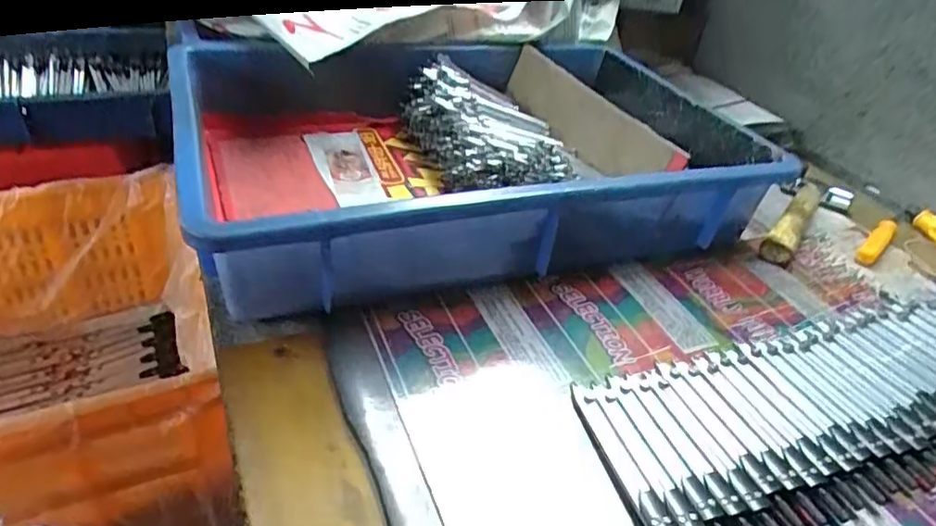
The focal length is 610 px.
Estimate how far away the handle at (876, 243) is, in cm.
51.9
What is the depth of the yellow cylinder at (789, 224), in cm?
52.5
